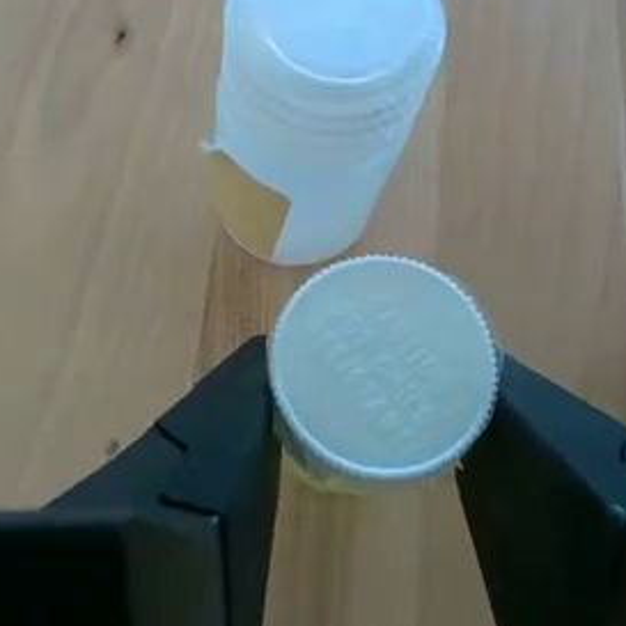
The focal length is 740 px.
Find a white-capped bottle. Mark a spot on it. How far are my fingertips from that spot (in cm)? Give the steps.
Where the fingertips would meet: pixel (369, 384), depth: about 11.0 cm
White-capped bottle: pixel (384, 374), depth: about 8.7 cm
Forward = object depth - fingertip depth = 8.7 - 11.0 = -2.3 cm
Right of the fingertips: about 0.0 cm
Down from the fingertips: about -0.5 cm
Distance = sqrt(forward^2 + right^2 + down^2) = sqrt((-2.3)^2 + 0.0^2 + (-0.5)^2) = 2.4 cm
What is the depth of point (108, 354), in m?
0.14
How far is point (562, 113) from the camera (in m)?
0.18
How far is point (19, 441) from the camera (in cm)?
13.7
